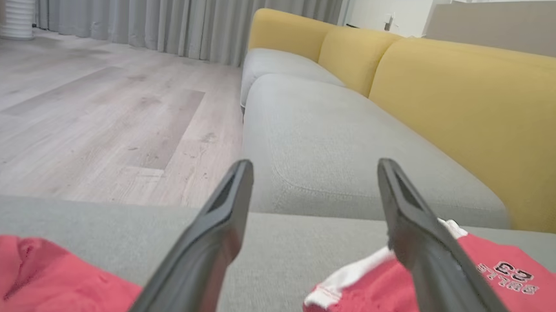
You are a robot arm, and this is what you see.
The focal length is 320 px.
Please identify which of point (x=517, y=9) and point (x=222, y=128) is nearest the camera.
point (x=517, y=9)

Please identify which of point (x=429, y=122) and point (x=484, y=236) is nearest the camera.
point (x=484, y=236)

Please identify which of point (x=430, y=81) and point (x=424, y=259) is nearest the camera.
point (x=424, y=259)

the depth at point (x=359, y=172) (cm)? Leave out the unit.
61.2

Estimate the distance that separates point (x=430, y=81) and point (x=359, y=172). Answer in cm. Leave out the unit.
68.7

